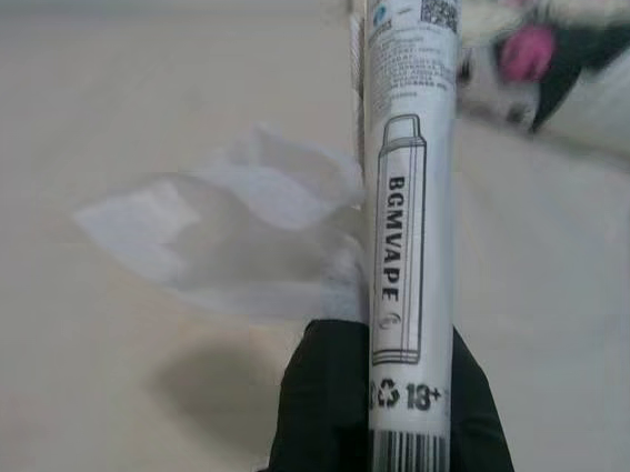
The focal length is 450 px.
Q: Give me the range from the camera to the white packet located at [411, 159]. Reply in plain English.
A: The depth is 8 cm.
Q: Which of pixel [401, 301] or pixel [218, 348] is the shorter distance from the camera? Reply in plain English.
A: Pixel [401, 301], I think.
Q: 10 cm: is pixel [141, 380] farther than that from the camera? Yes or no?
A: yes
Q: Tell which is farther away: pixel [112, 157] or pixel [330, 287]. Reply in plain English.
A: The more distant is pixel [112, 157].
